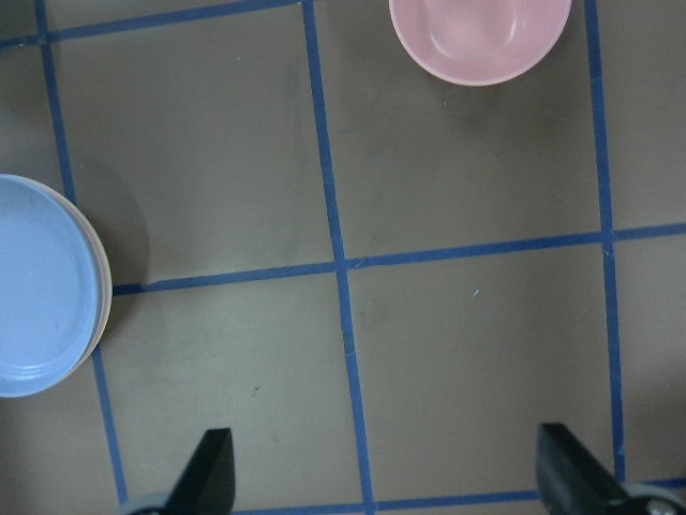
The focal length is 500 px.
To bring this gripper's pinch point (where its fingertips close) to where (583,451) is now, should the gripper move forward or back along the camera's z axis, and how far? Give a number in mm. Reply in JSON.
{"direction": "back", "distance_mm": 33}

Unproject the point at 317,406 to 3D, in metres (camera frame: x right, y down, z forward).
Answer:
(-0.026, 0.141, 0.474)

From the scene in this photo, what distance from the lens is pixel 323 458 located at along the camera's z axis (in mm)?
479

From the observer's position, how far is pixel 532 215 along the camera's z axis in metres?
0.44

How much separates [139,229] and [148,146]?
7.7 centimetres

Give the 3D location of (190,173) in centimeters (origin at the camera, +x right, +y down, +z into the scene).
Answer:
(-14.2, -7.7, 45.8)

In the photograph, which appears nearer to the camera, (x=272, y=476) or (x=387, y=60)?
(x=387, y=60)

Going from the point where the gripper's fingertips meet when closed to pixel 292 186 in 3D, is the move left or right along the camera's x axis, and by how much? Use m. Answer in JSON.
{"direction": "left", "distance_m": 0.060}

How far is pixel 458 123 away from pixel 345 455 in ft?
1.06

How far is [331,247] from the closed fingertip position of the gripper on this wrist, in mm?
305

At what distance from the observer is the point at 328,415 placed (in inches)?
18.65

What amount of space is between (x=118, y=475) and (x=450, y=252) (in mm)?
395

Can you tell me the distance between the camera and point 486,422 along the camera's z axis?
464 mm

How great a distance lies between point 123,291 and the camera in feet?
1.56

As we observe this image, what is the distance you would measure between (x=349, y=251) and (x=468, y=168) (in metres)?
0.13

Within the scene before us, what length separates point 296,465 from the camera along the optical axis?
1.580 ft

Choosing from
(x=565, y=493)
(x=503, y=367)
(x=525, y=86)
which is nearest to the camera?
(x=565, y=493)

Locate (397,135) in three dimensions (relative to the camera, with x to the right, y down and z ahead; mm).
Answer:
(46, -108, 442)

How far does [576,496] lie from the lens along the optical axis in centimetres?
12.1

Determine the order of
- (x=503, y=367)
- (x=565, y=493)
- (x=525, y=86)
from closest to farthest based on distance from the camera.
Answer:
(x=565, y=493) → (x=525, y=86) → (x=503, y=367)

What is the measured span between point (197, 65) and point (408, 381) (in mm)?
345

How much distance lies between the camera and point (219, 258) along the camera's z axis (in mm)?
465

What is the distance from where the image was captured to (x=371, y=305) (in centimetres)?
46.0

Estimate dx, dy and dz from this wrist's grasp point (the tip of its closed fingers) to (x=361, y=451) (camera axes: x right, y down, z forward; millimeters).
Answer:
(4, 127, 314)

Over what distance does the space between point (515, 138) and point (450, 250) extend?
112 mm

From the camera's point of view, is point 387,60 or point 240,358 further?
point 240,358
